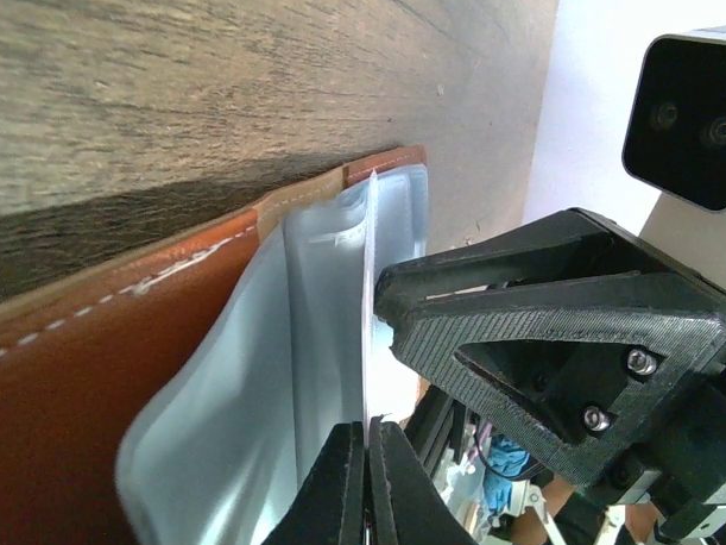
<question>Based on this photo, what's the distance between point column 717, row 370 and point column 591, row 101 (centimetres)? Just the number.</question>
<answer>58.9</answer>
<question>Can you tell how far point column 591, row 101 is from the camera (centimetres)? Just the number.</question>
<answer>61.1</answer>
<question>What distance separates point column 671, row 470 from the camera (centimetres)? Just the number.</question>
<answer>12.7</answer>
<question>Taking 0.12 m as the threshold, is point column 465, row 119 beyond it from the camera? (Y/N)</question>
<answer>Y</answer>
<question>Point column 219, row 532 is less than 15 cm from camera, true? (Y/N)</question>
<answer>Y</answer>
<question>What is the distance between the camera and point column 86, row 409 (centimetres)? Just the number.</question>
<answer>5.9</answer>
